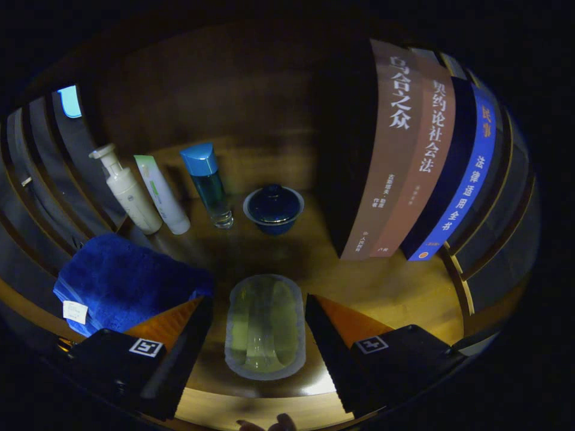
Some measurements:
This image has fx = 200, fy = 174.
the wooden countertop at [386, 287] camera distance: 19.8 centimetres
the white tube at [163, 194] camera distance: 22.2 centimetres
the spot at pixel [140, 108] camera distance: 19.4 centimetres
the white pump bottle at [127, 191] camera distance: 21.0 centimetres
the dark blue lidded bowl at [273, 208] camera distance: 23.2 centimetres
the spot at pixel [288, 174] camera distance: 31.9 centimetres
